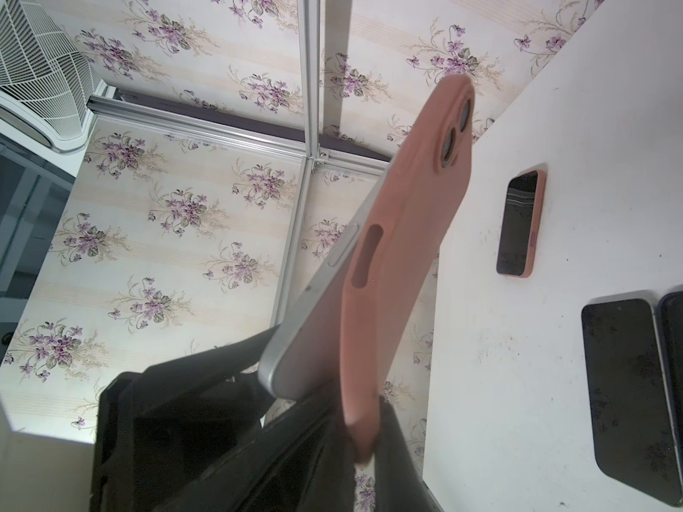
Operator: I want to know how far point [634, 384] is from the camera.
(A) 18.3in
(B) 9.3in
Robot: B
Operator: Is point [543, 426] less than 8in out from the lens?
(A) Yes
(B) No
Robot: B
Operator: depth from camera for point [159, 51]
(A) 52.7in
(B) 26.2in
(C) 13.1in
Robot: B
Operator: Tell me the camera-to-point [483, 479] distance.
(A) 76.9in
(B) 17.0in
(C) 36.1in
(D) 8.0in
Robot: B
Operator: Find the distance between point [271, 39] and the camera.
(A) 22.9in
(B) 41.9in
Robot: A
